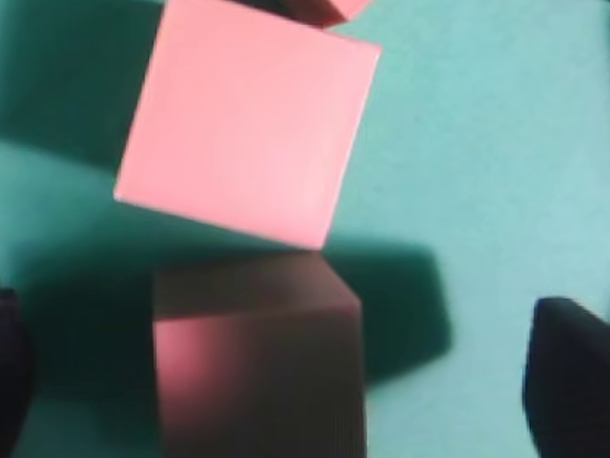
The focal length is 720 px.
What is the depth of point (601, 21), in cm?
13.4
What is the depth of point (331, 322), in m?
0.101
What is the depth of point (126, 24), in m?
0.120
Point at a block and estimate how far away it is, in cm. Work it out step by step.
Position in the image: (255, 95)
Opposite edges: (142, 91), (350, 151)
Size in pixels = sqrt((350 - 142)**2 + (151 - 91)**2) = 216 px
True size ~ 2.9 cm
Distance = focal length * true size / size in pixels = 720 * 2.9 / 216 = 9.7 cm
